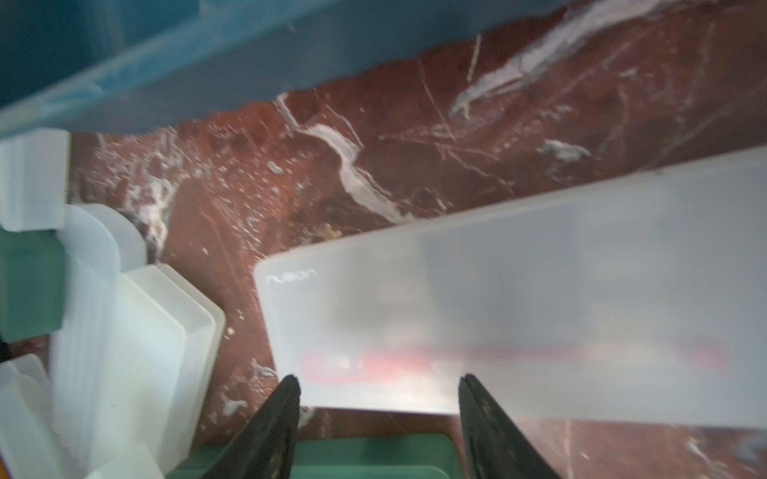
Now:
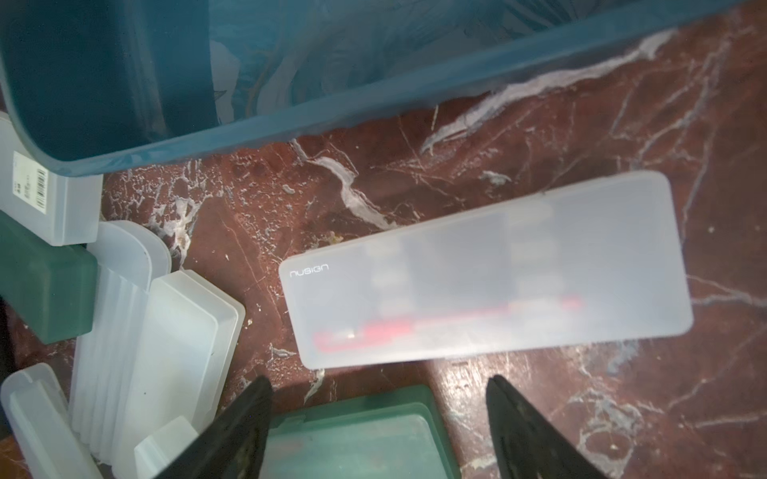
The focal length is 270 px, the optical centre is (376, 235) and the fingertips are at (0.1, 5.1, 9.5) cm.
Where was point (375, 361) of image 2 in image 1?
[377, 406]
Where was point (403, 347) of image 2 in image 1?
[416, 391]
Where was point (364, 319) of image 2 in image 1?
[363, 347]
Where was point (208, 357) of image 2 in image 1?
[177, 373]
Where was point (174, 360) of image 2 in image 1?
[142, 372]
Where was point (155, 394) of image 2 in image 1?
[125, 408]
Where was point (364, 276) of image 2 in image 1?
[364, 287]
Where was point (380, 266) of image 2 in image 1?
[386, 274]
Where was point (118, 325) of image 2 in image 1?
[89, 324]
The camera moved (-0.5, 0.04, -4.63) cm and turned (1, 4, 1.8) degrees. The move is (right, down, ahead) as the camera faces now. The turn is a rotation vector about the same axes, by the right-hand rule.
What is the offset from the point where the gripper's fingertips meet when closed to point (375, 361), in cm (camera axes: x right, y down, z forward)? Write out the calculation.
Same point in image 1: (377, 406)
Lens distortion: small
Corrected for the turn = (377, 406) rotated by (-1, -4, -1.8) degrees = (364, 413)
Shift in y = 413 - 361 = 52 px
Pixels from centre = 413 - 235 = 178 px
Depth = (focal length · move down - pixels from centre · move ahead) / shift = (270 · 0.04 - 178 · (-4.63)) / 52 = (10.8 - (-824.14)) / 52 = 834.94 / 52 = 16.1 cm
Right of the camera ≈ -0.1 cm
Down from the camera ≈ 7.0 cm
Offset = (right, down, depth) - fingertips = (-0.1, 7.0, 16.1) - (0.1, 5.1, 9.5) = (-0.2, 1.9, 6.6) cm
Between the fingers? no
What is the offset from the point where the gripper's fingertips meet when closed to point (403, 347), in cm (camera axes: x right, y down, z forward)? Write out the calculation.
Same point in image 1: (416, 391)
Lens distortion: small
Corrected for the turn = (416, 391) rotated by (-1, -4, -1.8) degrees = (402, 395)
Shift in y = 395 - 347 = 48 px
Pixels from centre = 395 - 235 = 160 px
Depth = (focal length · move down - pixels from centre · move ahead) / shift = (270 · 0.04 - 160 · (-4.63)) / 48 = (10.8 - (-740.8)) / 48 = 751.6 / 48 = 15.7 cm
Right of the camera ≈ 1.6 cm
Down from the camera ≈ 6.1 cm
Offset = (right, down, depth) - fingertips = (1.6, 6.1, 15.7) - (0.1, 5.1, 9.5) = (1.5, 1.0, 6.2) cm
Between the fingers? no
